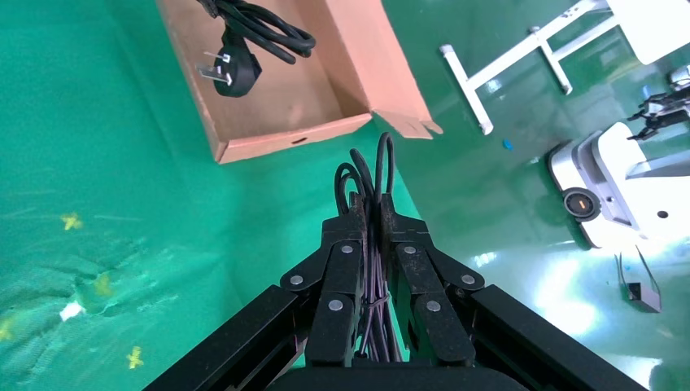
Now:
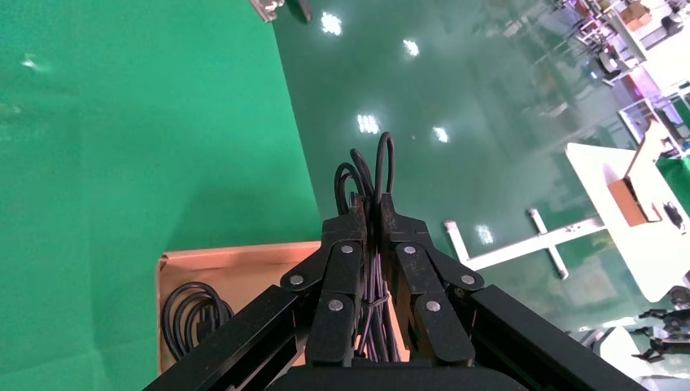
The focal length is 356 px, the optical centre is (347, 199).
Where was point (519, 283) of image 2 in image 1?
[520, 102]
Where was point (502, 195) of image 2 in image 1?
[501, 16]
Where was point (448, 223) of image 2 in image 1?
[444, 47]
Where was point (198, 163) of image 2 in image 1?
out of view
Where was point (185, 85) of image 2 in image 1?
out of view
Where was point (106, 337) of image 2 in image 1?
[119, 21]
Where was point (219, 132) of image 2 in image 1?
out of view
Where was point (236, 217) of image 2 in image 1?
out of view
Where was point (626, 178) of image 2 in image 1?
out of view
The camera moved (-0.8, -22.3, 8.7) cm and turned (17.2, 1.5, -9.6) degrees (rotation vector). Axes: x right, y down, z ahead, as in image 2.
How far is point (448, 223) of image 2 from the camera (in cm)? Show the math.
In image 1: (444, 47)
Lens distortion: small
Without the rotation = (444, 47) rotated by (-17.2, -1.5, 9.6) degrees = (441, 178)
Disparity in y = 178 - 223 = -45 px
Pixels from centre = 178 - 199 = -21 px
Depth = (focal length · move down - pixels from centre · move ahead) / disparity = (356 · (-22.3) - (-21) · 8.7) / (-45) = (-7938.8 - (-182.7)) / (-45) = -7756.1 / (-45) = 172.4 cm
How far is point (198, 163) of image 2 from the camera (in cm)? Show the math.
In image 1: out of view, so can't triangulate
Estimated depth ≈ 42.4 cm
